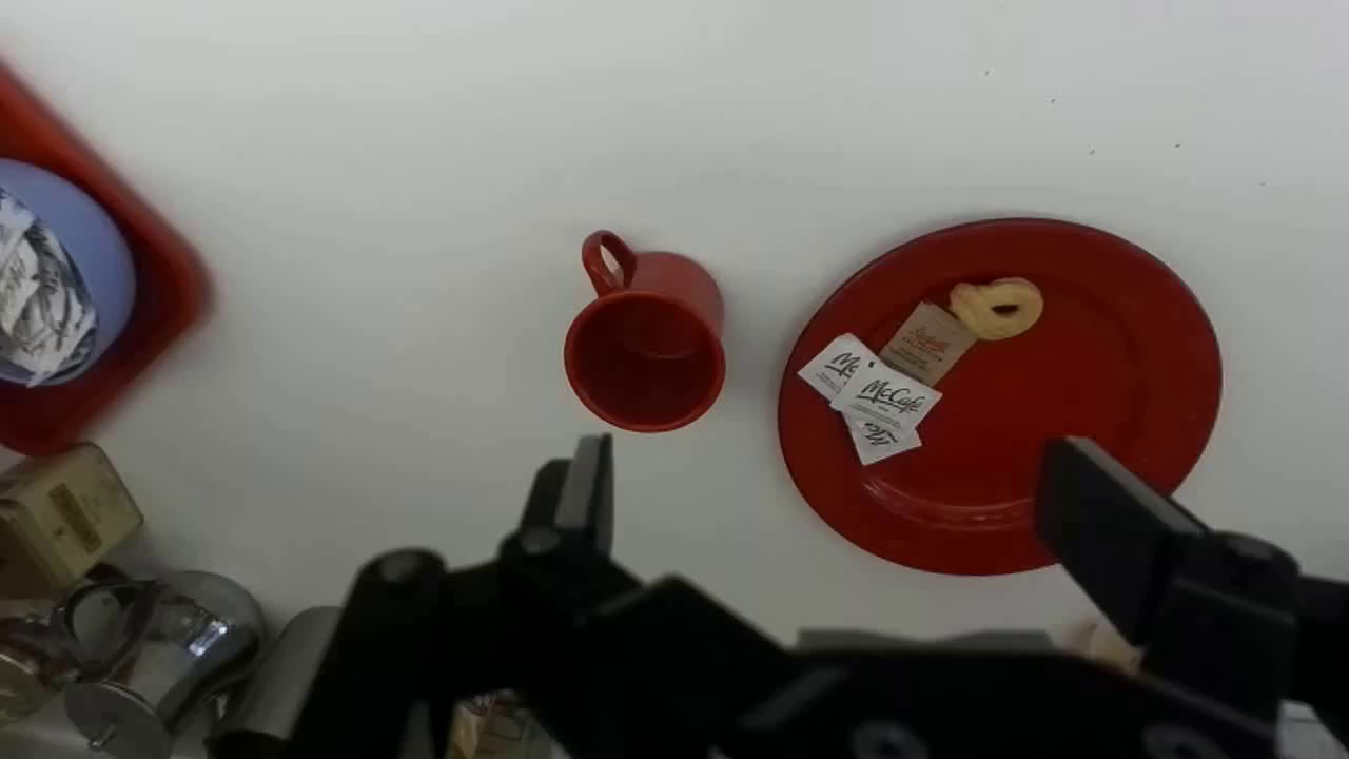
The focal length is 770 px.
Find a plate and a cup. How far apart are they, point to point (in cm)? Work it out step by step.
Plate: pixel (1108, 377), depth ≈ 48.5 cm
Cup: pixel (644, 356), depth ≈ 51.9 cm
Difference in the image plane ≈ 29.2 cm
Depth difference = 51.9 − 48.5 = 3.4 cm
Straight-line distance = √(difference in the image plane² + depth difference²) = √(29.2² + 3.4²) = 29.4 cm
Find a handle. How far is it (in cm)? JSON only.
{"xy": [602, 238], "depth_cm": 44.6}
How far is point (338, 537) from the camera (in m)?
0.645
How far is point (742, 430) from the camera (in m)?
0.541
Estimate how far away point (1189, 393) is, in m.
0.471
